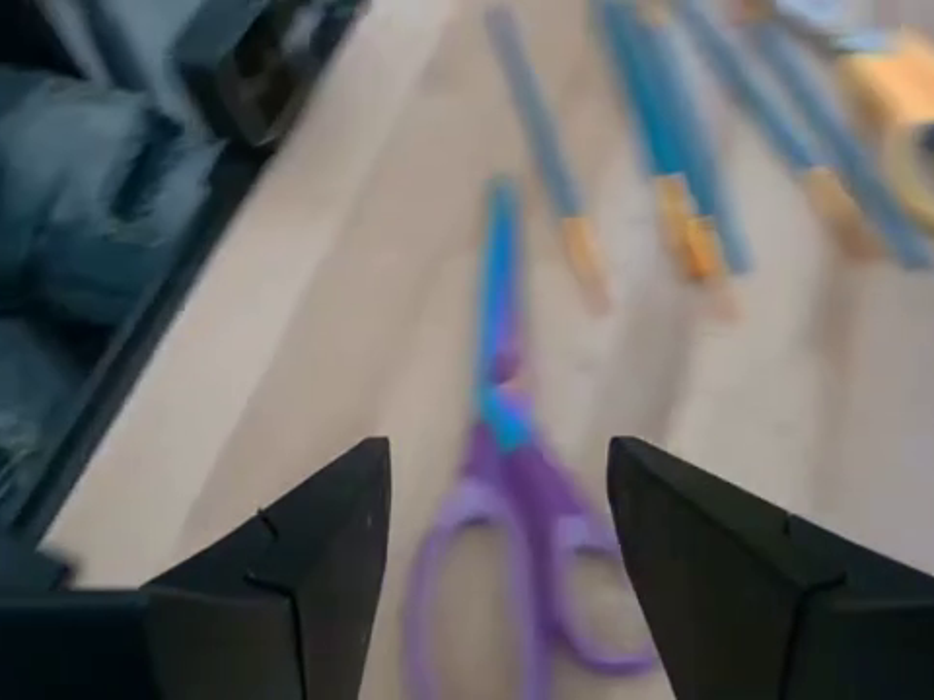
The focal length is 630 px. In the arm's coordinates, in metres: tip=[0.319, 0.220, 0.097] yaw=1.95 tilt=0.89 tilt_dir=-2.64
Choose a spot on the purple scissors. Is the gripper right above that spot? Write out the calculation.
Purple scissors: at (522, 525)
Spot straight below the gripper: (517, 565)
Offset right in the image: about 0.002 m
Offset up in the image: about 0.011 m
Image right, in the arm's axes = (cos(yaw), sin(yaw)) = (cos(1.95), sin(1.95)) = (-0.370, 0.929)
Image up, in the arm's axes = (-sin(yaw), cos(yaw)) = (-0.929, -0.370)
Move = offset right * image right + offset up * image up = 0.002 * (-0.370, 0.929) + 0.011 * (-0.929, -0.370) = (-0.011, -0.002) m
Target = tip + move = (0.319, 0.220) + (-0.011, -0.002) = (0.308, 0.218) m
Distance to move = sqrt((-0.011)^2 + (-0.002)^2) = 0.011 m
Lined up (within 0.02 m)? 0.011 < 0.02, so yes
